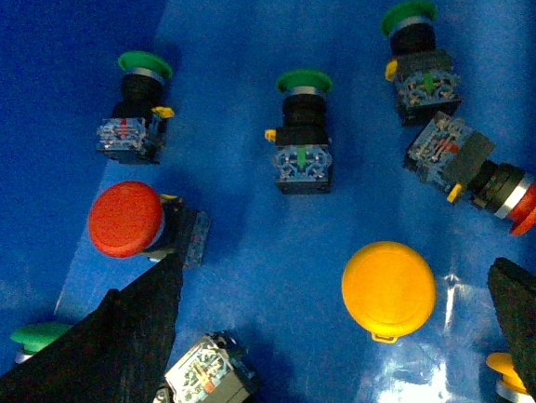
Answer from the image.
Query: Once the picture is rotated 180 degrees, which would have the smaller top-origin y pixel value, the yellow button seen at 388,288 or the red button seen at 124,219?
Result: the yellow button
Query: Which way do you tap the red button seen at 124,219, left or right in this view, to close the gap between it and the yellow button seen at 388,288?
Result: right
